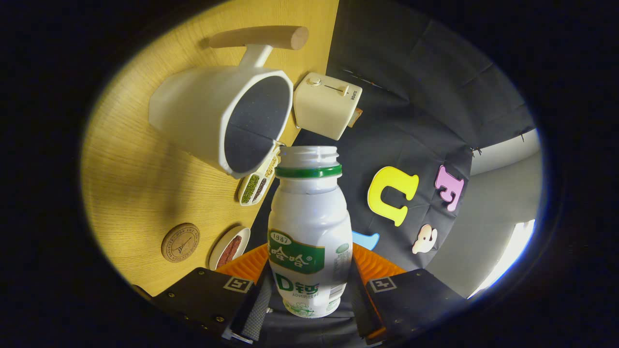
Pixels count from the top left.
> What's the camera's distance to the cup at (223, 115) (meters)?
0.058 m
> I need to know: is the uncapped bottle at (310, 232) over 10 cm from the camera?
no
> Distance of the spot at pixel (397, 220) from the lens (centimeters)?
83.5 cm
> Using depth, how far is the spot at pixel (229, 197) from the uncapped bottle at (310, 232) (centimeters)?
34.2 cm
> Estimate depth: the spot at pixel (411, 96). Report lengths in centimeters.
88.8 cm
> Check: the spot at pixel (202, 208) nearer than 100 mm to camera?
no
